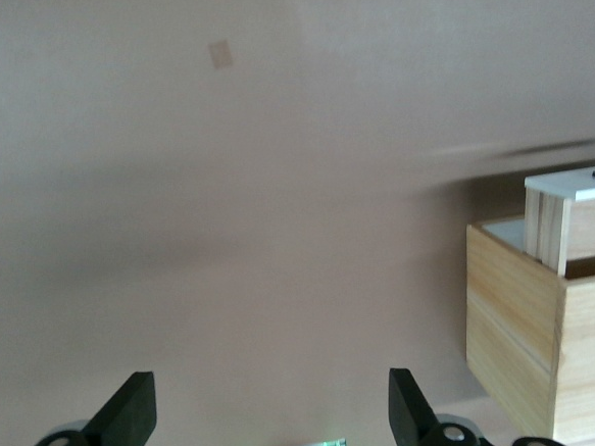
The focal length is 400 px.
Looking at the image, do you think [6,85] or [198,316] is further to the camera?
[198,316]

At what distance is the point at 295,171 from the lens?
1.725ft

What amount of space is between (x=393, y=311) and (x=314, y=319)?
12.3 cm

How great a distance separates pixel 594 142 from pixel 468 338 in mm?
340

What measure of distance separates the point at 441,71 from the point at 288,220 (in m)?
0.28

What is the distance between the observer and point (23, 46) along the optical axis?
1.481ft

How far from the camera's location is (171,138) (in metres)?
0.50

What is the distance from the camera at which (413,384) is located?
13.3 centimetres

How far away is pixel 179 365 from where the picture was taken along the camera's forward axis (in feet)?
1.98

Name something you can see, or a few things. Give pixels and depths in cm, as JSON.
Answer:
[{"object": "cabinet", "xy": [516, 327], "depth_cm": 48.2}]

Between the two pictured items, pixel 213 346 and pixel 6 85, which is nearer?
pixel 6 85

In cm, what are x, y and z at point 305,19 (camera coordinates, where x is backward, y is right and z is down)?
(-47.0, 1.0, -24.1)

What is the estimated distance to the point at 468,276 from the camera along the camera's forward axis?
0.59 meters

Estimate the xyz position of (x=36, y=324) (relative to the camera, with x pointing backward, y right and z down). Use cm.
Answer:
(-56.0, -37.4, 14.4)

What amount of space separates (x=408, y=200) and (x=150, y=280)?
37.9 cm

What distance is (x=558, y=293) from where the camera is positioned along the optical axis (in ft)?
1.30

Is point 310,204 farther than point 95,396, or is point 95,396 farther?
point 95,396

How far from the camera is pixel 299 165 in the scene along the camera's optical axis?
1.718 ft
